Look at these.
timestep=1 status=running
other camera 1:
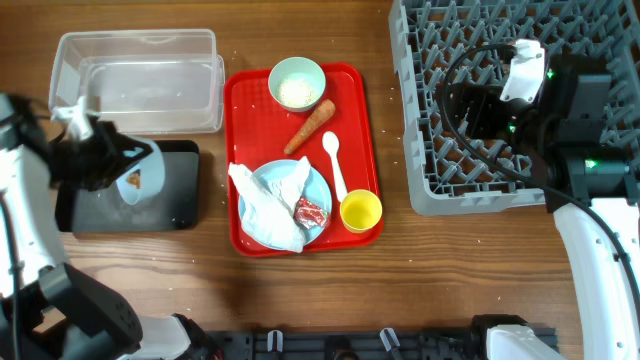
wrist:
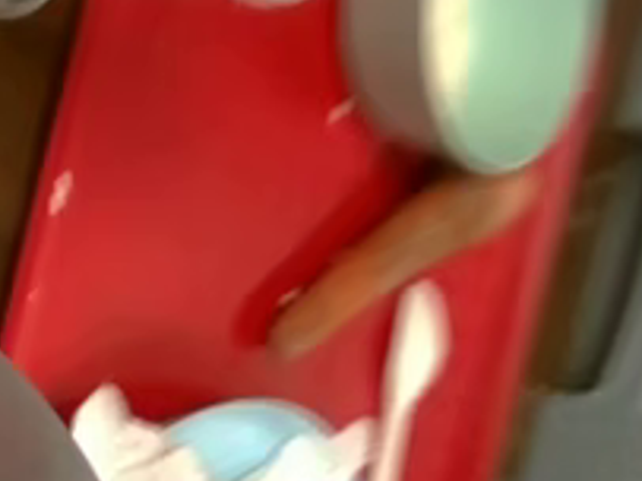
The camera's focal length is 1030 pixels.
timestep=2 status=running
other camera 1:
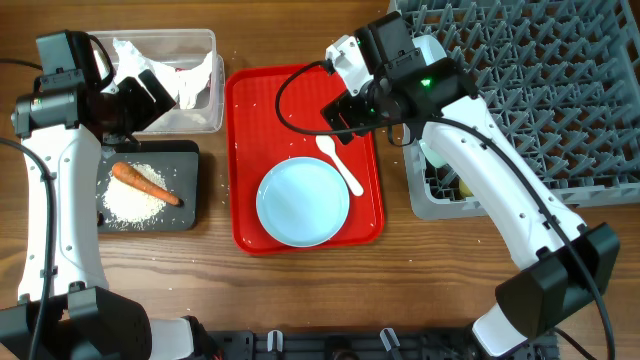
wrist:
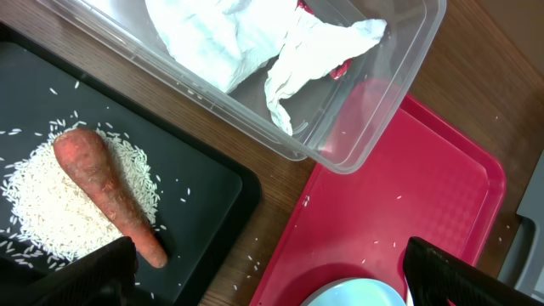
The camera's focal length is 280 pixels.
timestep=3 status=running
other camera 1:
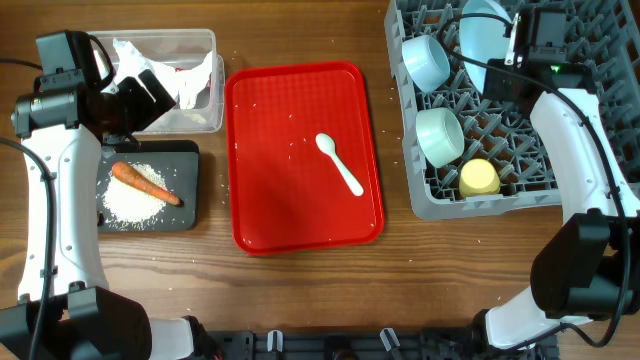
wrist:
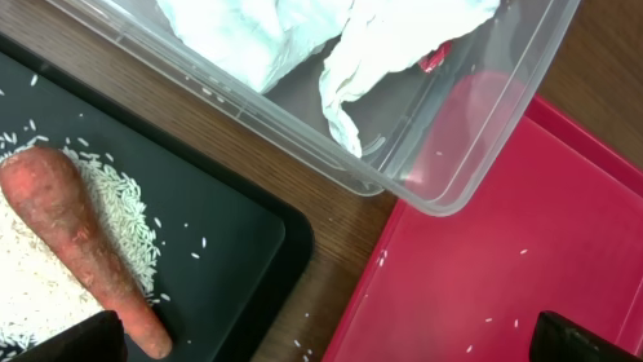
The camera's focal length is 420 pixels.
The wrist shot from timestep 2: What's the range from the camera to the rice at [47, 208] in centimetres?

The camera is 24.2 cm from the rice at [47, 208].

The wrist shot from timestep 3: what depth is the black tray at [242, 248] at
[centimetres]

About 29.0 cm.

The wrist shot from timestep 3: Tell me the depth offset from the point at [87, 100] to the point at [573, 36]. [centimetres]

It's 10.6 cm farther away.

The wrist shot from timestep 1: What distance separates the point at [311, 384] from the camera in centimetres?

It's roughly 40.3 cm from the lens.

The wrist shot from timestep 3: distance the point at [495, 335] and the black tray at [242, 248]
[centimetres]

Best guess: 22.9 cm.

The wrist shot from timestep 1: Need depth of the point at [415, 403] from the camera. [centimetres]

Depth: 46.7 cm.

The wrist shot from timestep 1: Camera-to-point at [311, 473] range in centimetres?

Around 39.2 cm.

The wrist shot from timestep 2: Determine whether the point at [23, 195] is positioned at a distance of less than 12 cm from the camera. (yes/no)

No

